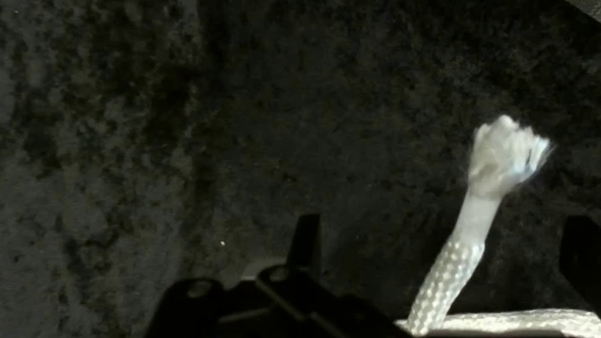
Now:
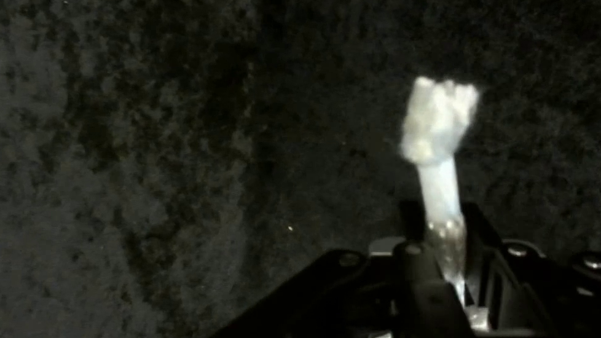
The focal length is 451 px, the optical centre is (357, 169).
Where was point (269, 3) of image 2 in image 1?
[214, 30]
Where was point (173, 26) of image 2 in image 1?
[121, 44]
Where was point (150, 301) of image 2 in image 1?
[87, 304]
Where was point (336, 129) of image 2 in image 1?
[270, 154]
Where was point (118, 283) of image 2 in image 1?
[57, 285]
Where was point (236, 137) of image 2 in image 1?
[176, 155]
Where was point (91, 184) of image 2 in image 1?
[34, 190]
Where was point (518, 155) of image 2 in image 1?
[433, 189]
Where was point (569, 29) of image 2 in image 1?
[486, 78]
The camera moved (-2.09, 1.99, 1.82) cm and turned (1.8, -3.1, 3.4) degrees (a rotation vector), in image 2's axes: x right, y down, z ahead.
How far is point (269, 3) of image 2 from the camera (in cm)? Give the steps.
Match in image 1: (214, 30)
Lens distortion: small
Without the rotation = (214, 30) rotated by (-1.8, 3.1, -3.4) degrees = (234, 55)
Parallax in y = 55 - 3 = 52 px
Pixels from centre = 55 - 169 = -114 px
Depth = (focal length * move down - pixels from centre * move ahead) / parallax = (451 * 1.99 - (-114) * 1.82) / 52 = (897.49 - (-207.48)) / 52 = 1104.97 / 52 = 21.2 cm
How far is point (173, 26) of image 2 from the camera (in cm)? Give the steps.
Match in image 1: (121, 44)
Lens distortion: small
Without the rotation = (121, 44) rotated by (-1.8, 3.1, -3.4) degrees = (147, 75)
Parallax in y = 75 - 26 = 49 px
Pixels from centre = 75 - 169 = -94 px
Depth = (focal length * move down - pixels from centre * move ahead) / parallax = (451 * 1.99 - (-94) * 1.82) / 49 = (897.49 - (-171.08)) / 49 = 1068.57 / 49 = 21.8 cm
